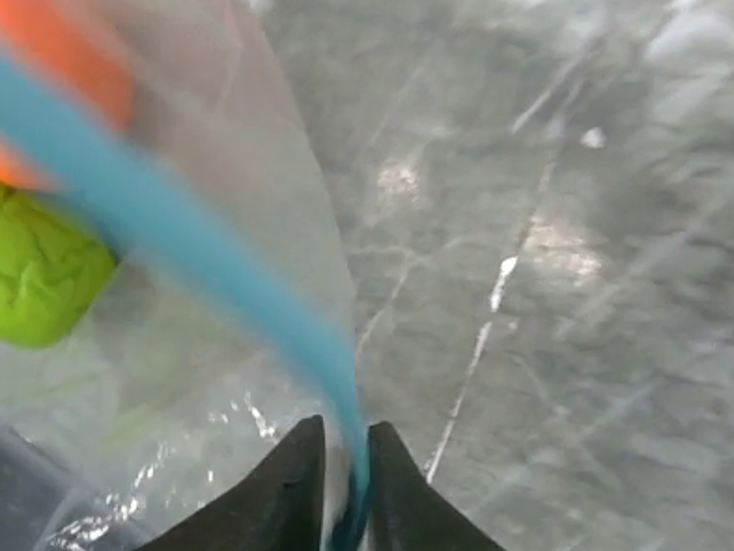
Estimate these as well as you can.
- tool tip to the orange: 194 millimeters
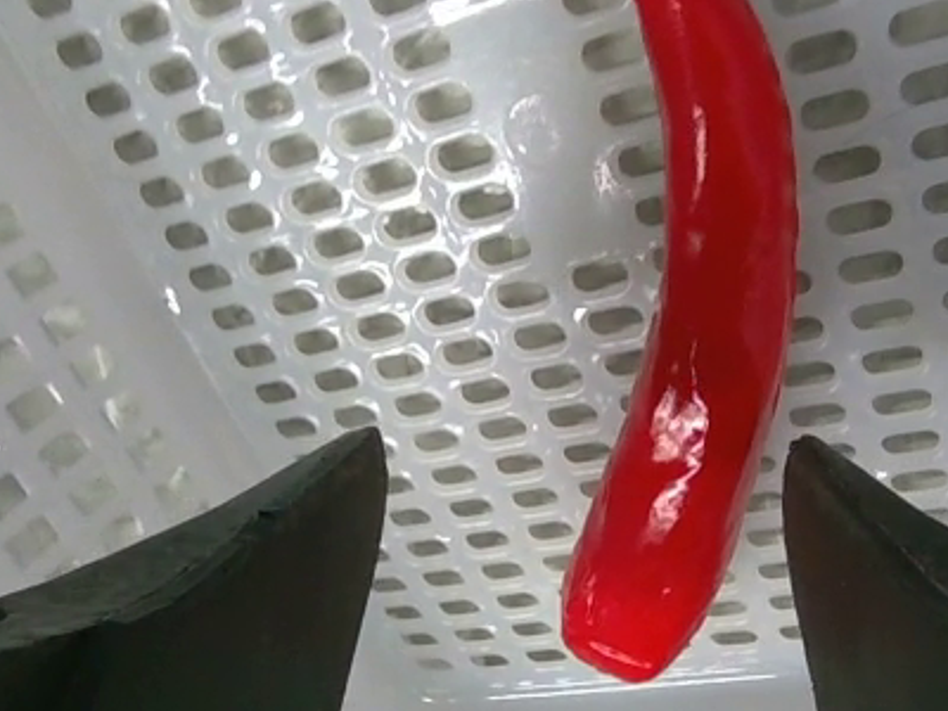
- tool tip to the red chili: 23 millimeters
